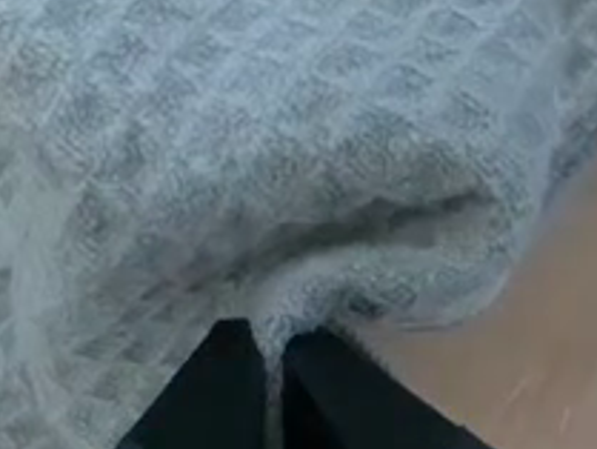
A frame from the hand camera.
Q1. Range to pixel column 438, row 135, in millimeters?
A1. ~112 millimeters

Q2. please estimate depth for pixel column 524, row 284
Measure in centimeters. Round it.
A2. ~17 centimeters

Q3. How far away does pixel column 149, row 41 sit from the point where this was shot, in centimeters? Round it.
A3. ~11 centimeters

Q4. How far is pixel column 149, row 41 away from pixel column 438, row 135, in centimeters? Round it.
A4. ~4 centimeters

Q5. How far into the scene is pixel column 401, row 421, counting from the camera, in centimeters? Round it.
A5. ~8 centimeters

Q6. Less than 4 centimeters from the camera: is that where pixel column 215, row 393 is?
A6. No

